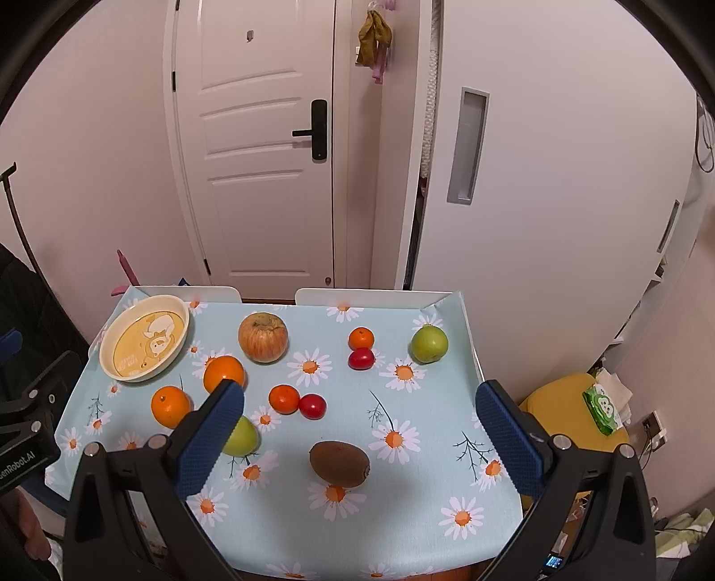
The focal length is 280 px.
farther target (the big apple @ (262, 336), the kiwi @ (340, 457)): The big apple.
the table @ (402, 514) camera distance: 227 millimetres.
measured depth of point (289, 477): 256 millimetres.
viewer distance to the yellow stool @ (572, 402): 645 millimetres.
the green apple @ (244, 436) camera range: 253 millimetres.
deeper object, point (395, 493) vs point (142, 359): Point (142, 359).
